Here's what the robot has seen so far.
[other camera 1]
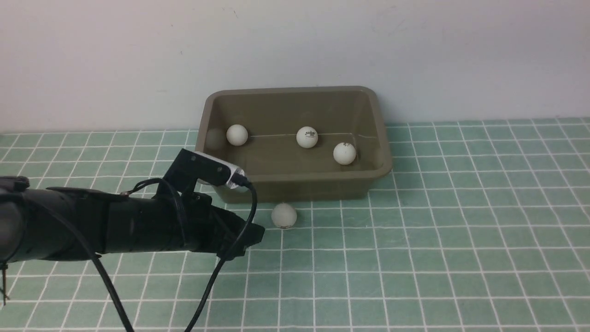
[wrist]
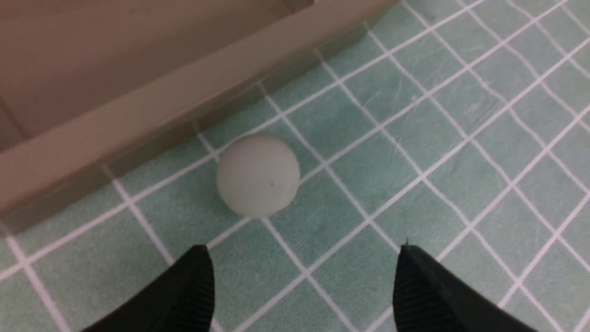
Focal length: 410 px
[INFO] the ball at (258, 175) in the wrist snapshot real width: 4 cm
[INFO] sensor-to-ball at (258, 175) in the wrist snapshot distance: 18 cm
